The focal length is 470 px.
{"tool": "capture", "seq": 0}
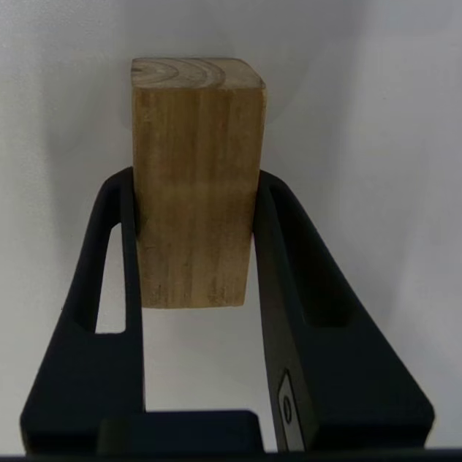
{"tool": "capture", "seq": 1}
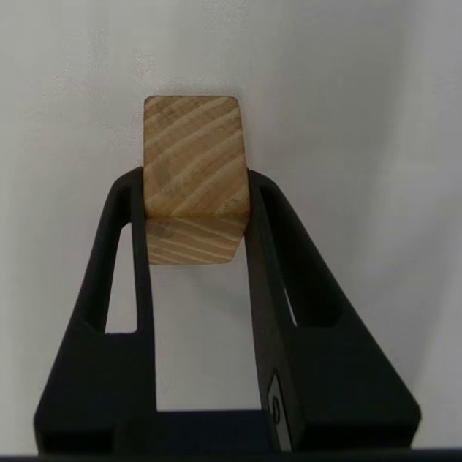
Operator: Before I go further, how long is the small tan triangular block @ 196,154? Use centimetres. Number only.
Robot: 4.7
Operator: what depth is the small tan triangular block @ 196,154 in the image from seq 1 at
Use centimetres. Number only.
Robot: 11.6
